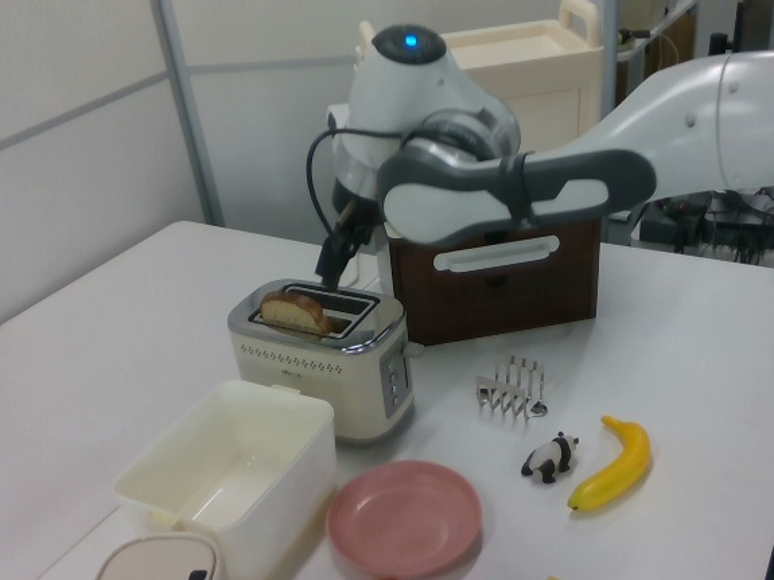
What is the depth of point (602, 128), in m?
0.68
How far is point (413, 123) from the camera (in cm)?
81.2
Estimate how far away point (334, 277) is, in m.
0.97
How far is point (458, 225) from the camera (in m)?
0.75
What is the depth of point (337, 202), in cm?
93.8
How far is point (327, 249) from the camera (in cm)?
94.4
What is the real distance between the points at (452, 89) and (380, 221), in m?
0.21
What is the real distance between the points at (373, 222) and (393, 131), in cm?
14.9
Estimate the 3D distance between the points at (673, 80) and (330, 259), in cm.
43.5
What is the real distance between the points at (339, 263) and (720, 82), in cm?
46.0
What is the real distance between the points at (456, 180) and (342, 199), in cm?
23.3
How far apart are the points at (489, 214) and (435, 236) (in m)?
0.06
